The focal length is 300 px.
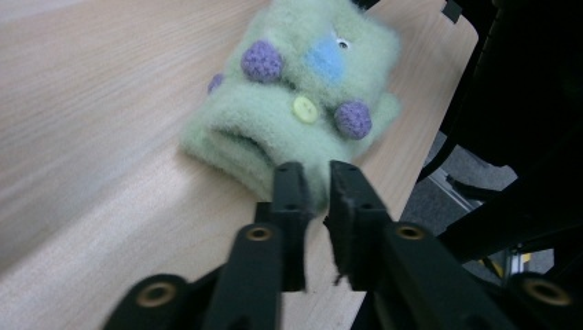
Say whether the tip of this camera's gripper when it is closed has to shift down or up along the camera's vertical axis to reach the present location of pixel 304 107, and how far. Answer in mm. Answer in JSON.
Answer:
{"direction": "up", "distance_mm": 30}

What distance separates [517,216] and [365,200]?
34.4 cm

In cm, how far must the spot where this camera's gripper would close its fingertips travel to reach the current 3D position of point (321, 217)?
2.5

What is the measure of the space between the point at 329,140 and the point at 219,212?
55 mm

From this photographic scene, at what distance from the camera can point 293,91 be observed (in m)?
0.121

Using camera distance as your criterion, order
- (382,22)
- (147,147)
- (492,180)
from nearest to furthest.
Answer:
1. (147,147)
2. (382,22)
3. (492,180)

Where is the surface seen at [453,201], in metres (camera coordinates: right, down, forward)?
(0.717, 0.160, 1.319)

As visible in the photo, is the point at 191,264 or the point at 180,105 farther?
the point at 180,105

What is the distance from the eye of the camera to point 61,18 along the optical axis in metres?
0.133

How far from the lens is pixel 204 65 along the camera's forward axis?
156 millimetres

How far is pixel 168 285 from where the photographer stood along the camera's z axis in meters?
0.059

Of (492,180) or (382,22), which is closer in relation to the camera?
(382,22)

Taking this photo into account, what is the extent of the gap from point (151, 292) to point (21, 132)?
3.65 inches

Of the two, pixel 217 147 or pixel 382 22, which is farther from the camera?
pixel 382 22

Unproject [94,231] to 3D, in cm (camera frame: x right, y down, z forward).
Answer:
(-6.8, 2.3, 10.1)

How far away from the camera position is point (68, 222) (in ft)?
0.327

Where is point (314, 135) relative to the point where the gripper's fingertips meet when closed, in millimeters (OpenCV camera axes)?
(-1, -19, 5)

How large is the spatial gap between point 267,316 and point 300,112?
0.273 feet

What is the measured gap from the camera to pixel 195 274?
109mm

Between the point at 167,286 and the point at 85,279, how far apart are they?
56mm

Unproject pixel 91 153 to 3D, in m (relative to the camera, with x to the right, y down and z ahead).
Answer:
(-0.076, -0.005, 0.113)

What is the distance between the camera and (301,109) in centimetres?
11.8

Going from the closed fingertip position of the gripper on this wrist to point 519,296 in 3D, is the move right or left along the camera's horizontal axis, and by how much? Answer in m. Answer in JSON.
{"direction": "right", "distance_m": 0.033}

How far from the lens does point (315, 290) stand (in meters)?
0.125

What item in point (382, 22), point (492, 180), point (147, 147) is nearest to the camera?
point (147, 147)

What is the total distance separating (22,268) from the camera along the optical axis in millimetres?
89
